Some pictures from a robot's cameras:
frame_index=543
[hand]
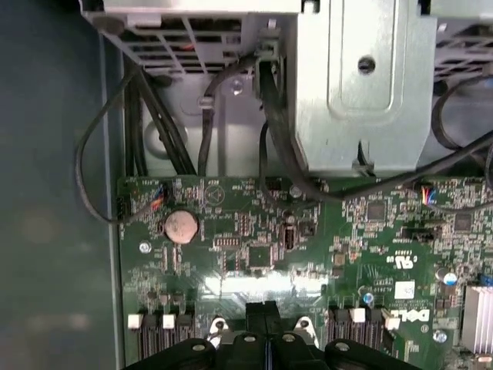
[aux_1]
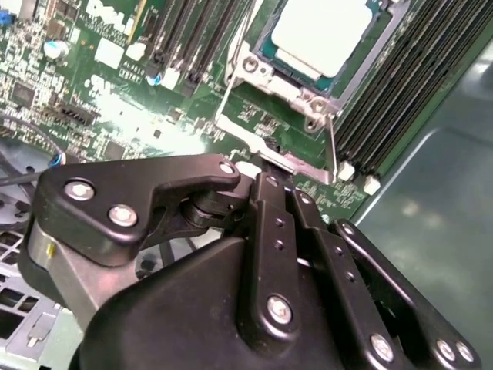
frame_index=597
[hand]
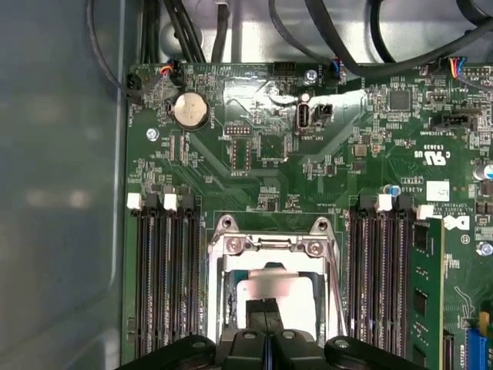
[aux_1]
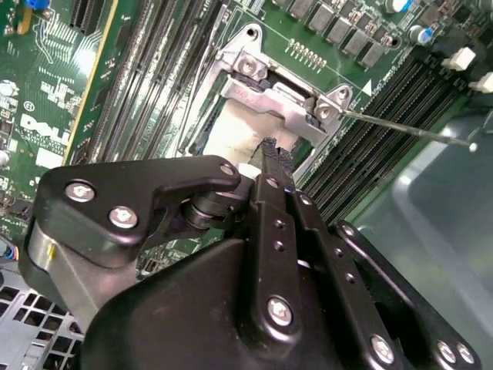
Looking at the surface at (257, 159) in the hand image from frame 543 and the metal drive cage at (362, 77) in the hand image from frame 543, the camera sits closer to the metal drive cage at (362, 77) in the hand image from frame 543.
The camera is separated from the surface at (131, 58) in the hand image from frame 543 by 15cm.
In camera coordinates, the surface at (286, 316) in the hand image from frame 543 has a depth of 20cm.
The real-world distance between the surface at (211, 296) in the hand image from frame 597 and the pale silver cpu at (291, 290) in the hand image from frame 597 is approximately 5cm.
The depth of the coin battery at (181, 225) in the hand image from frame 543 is 19cm.
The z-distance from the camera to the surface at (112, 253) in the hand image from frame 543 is 19cm.
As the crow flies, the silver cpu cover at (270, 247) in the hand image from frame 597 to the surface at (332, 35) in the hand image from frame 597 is 11cm.
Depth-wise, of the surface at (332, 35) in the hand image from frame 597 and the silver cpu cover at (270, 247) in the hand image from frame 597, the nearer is the surface at (332, 35) in the hand image from frame 597.
